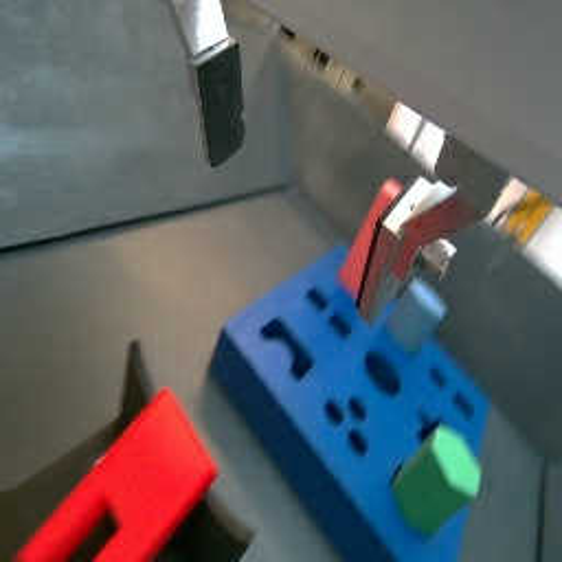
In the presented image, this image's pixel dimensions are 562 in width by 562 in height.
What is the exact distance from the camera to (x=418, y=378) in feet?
1.213

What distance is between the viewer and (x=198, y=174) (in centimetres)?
47.2

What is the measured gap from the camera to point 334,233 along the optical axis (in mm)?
594

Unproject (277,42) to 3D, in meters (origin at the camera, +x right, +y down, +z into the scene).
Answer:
(0.005, -0.319, 0.607)

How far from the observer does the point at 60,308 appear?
0.303 m

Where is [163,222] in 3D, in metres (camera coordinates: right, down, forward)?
(-0.139, -0.055, 0.427)

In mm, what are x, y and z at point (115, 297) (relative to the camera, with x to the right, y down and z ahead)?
(-156, 12, 333)

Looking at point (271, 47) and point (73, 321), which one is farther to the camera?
point (271, 47)

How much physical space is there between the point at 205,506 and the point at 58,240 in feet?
0.862

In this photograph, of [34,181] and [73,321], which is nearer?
[73,321]

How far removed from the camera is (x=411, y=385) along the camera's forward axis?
0.359 m

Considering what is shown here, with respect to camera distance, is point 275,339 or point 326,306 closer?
point 275,339

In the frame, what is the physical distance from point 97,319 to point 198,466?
0.582 feet

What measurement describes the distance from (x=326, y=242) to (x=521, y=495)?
355mm

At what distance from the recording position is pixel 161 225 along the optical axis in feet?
1.387

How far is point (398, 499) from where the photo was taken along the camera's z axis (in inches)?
10.54

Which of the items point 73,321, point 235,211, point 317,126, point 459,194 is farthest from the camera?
point 317,126

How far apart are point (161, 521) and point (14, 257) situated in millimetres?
248

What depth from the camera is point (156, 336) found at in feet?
1.076

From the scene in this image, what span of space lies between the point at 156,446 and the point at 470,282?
0.463m

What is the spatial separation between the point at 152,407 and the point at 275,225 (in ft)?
1.167

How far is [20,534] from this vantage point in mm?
200

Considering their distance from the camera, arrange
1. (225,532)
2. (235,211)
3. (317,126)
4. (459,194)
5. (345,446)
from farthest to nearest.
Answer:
(317,126) > (235,211) > (345,446) > (225,532) > (459,194)
